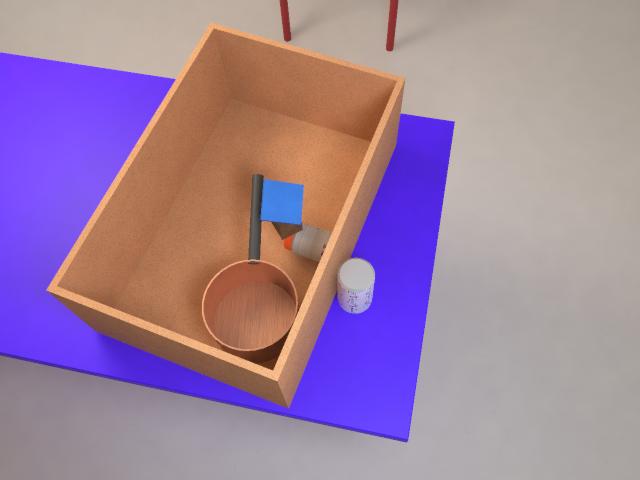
Query: Taking 2 m as the threshold, is the pot near column 251, row 299 beyond it from the camera? Yes or no?
Result: no
Query: For the log: distance between the tile near column 282, row 202 and the can near column 355, row 285, in m? Answer in a sentence.
Result: The straight-line distance between the tile near column 282, row 202 and the can near column 355, row 285 is 0.2 m.
Query: What is the distance between the camera and the can near column 355, row 285, in m? Answer in a sentence.
Result: From the lens, the can near column 355, row 285 is about 1.1 m away.
Query: Need to know the nearer one: the jar near column 308, row 242 or point column 292, row 470. Answer in a sentence.
Result: Measured from the camera, the closer of the jar near column 308, row 242 and point column 292, row 470 is the jar near column 308, row 242.
